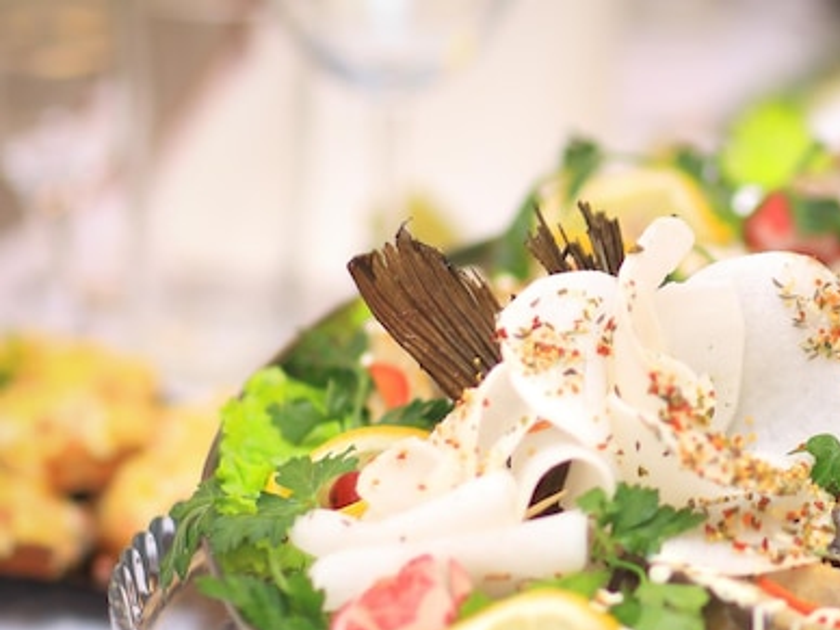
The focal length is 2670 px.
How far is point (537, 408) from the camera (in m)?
0.812
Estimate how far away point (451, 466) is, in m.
0.823
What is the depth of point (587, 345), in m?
0.827
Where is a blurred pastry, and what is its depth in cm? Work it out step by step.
Pixel: (156, 475)
Endpoints: (98, 553), (215, 399)
Size in the image = sqrt((215 - 98)^2 + (553 - 399)^2) = 193 px
Real size: about 8.1 cm
Depth = focal length * real size / size in the image = 2670 * 8.1 / 193 = 112.1 cm
